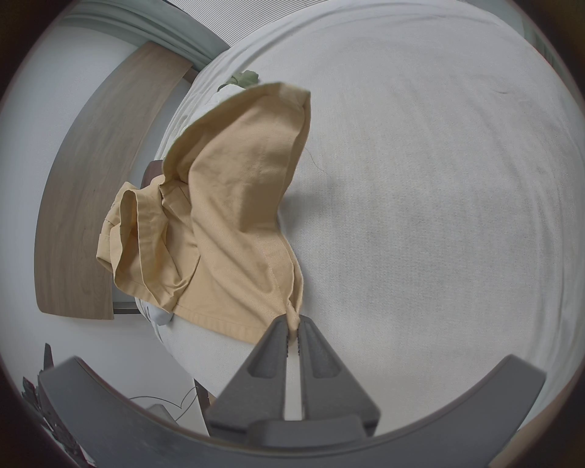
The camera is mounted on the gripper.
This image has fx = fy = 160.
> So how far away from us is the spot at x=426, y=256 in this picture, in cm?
approx. 9.5cm
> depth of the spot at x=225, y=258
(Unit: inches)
approx. 5.2in
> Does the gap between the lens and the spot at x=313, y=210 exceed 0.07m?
yes
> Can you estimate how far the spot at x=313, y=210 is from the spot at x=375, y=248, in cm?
approx. 6.5cm
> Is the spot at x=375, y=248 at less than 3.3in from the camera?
no
